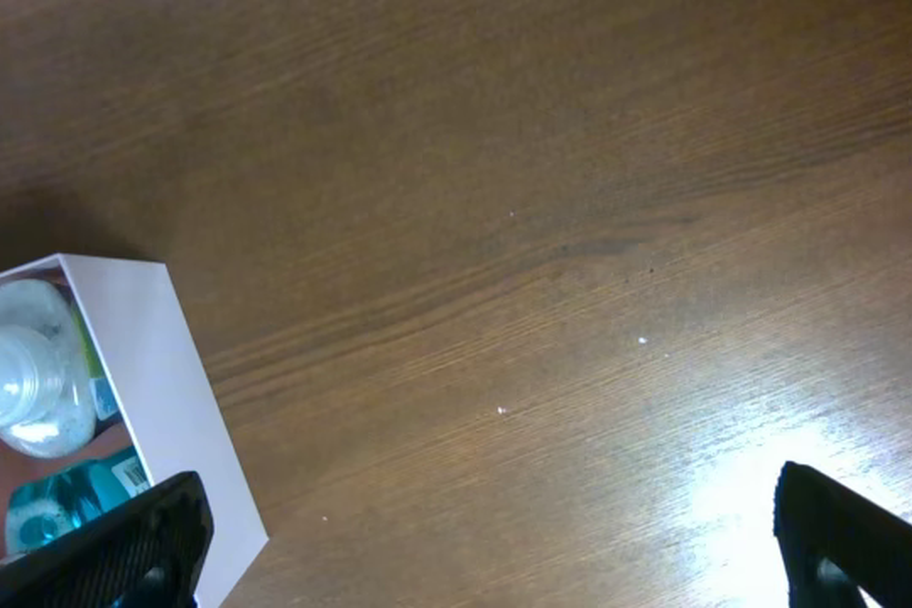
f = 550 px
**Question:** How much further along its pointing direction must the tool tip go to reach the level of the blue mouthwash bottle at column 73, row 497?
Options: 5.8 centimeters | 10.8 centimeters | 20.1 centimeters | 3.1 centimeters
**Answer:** 10.8 centimeters

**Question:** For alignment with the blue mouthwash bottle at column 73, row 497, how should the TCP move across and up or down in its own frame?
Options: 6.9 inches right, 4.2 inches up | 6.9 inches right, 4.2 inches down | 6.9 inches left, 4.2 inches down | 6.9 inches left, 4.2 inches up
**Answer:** 6.9 inches left, 4.2 inches down

